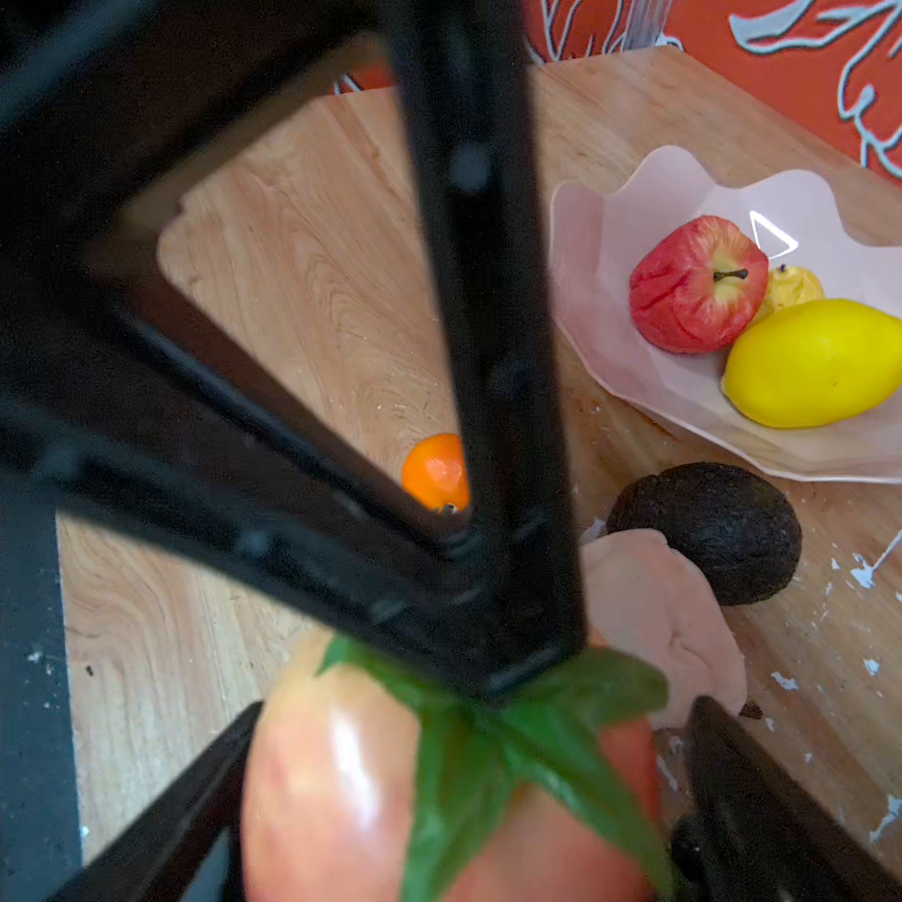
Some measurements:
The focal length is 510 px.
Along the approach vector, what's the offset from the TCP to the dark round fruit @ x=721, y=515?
114 millimeters
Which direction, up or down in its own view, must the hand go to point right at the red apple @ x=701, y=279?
up
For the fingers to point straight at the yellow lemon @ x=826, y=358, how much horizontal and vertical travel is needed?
169 millimeters right; 9 millimeters up
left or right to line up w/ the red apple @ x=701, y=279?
right
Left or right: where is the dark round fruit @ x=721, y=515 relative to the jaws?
right
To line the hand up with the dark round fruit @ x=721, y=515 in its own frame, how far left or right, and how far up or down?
98 millimeters right; 32 millimeters down
